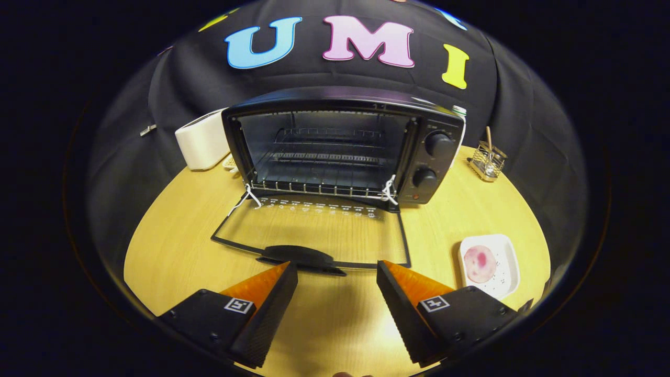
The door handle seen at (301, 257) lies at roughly 20.6 centimeters from the camera.
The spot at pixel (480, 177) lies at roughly 39.7 centimeters from the camera.
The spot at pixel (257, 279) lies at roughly 10.5 centimeters from the camera.
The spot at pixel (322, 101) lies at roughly 16.8 centimeters from the camera.
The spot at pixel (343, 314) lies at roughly 15.8 centimeters from the camera.
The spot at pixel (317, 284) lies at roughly 19.2 centimeters from the camera.
